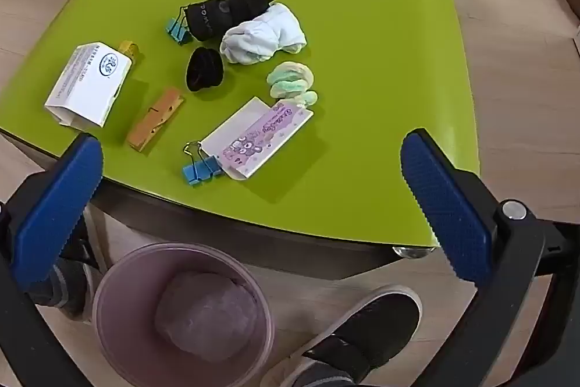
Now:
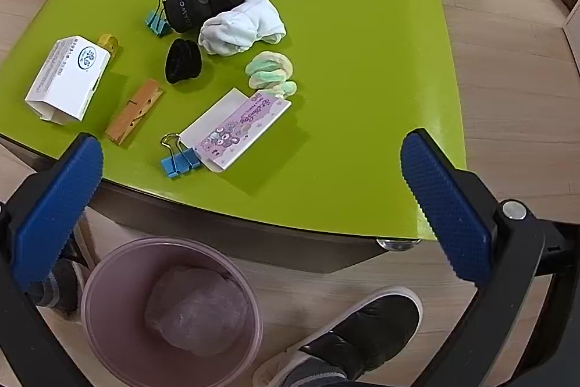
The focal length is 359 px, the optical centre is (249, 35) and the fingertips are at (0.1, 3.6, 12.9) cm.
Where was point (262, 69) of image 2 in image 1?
[284, 79]
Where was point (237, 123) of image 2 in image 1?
[259, 132]
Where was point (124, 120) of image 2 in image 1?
[145, 127]
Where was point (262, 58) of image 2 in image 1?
[283, 68]
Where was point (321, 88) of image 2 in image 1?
[340, 98]
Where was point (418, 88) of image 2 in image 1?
[433, 101]
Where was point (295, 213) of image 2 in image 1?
[313, 221]
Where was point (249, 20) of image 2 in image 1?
[271, 29]
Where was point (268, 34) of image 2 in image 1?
[289, 43]
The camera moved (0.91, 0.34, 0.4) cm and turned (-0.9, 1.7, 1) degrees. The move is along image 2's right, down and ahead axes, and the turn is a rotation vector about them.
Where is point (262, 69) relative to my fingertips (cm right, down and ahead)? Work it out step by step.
In image 1: (284, 79)
Lens distortion: small
Without the rotation = (284, 79) rotated by (0.9, -1.7, -1) degrees = (274, 73)
Shift in x = 274 − 262 = 12 px
Pixels from centre = 274 − 249 = 25 px
Depth = (focal length × move right − pixels from centre × move ahead) ÷ shift = (359 × 0.91 − 25 × 0.4) ÷ 12 = (326.69 − 10) ÷ 12 = 316.69 ÷ 12 = 26.4 cm
Right of the camera = (x − centre x) × depth ÷ focal length = (262 − 249) × 26.4 ÷ 359 = 1.0 cm
Down from the camera = (y − centre y) × depth ÷ focal length = (69 − 35) × 26.4 ÷ 359 = 2.5 cm
From the fingertips = (right, down, depth) − fingertips = (1.0, 2.5, 26.4) − (0.1, 3.6, 12.9) = (0.9, -1.1, 13.5) cm
Would closing now pinch that exact spot? no
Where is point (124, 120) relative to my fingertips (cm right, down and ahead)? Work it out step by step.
In image 1: (145, 127)
Lens distortion: too large to triangulate
Depth by eye ≈ 26.2 cm
Right of the camera ≈ -9.7 cm
Down from the camera ≈ 6.7 cm
From the fingertips = (right, down, depth) − fingertips = (-9.7, 6.7, 26.2) − (0.1, 3.6, 12.9) = (-9.8, 3.1, 13.3) cm
Would closing now pinch that exact spot? no
